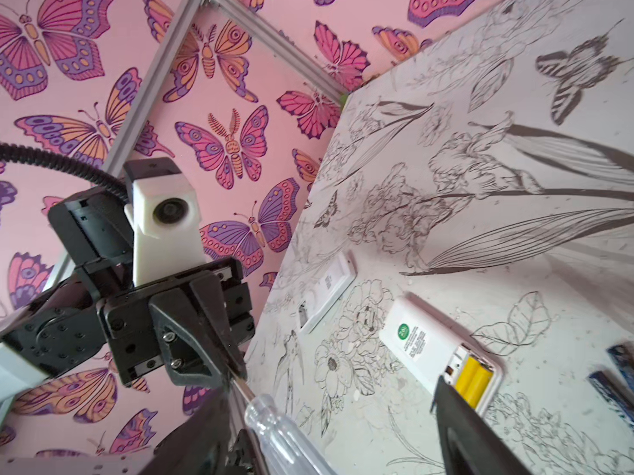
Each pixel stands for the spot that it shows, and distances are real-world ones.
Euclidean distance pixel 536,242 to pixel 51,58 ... 32 in.
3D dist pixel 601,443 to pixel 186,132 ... 30 in.
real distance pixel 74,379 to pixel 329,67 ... 34 in.
